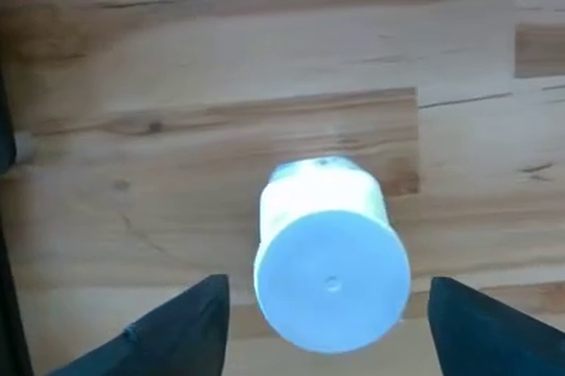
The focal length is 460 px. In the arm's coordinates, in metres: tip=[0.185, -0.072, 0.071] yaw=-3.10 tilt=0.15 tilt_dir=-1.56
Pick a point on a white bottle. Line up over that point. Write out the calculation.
White bottle: pixel (329, 263)
Spot straight below the gripper: (335, 285)
Gap right in the image ≈ -0.002 m
Gap up in the image ≈ 0.006 m
Image right, in the arm's axes = (cos(yaw), sin(yaw)) = (cos(-3.10), sin(-3.10)) = (-0.999, -0.042)
Image up, in the arm's axes = (-sin(yaw), cos(yaw)) = (0.042, -0.999)
Move = gap right × image right + gap up × image up = -0.002 × (-0.999, -0.042) + 0.006 × (0.042, -0.999) = (0.002, -0.006) m
Target = tip + move = (0.185, -0.072) + (0.002, -0.006) = (0.187, -0.078) m
Length of the move = √(0.002² + (-0.006)²) = 0.006 m
Lined up already (within 0.02 m)? 0.006 < 0.02, so yes
